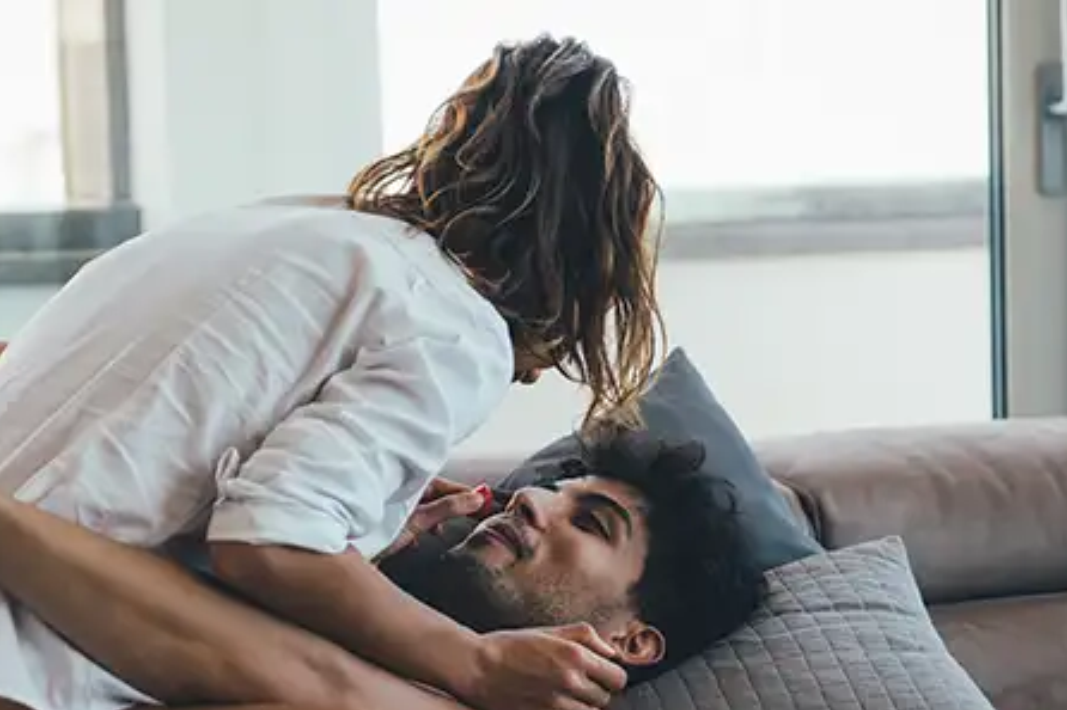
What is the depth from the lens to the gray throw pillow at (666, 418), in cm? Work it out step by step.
Opposite edges: (671, 350), (820, 552)
Real span across the line of sight ≈ 27.2 cm
Apparent span = sqrt((820 - 671)^2 + (552 - 350)^2) = 251 px
Focal length ≈ 2160 px
Distance from the camera = focal length * real span / apparent span = 2160 * 27.2 / 251 = 234.1 cm
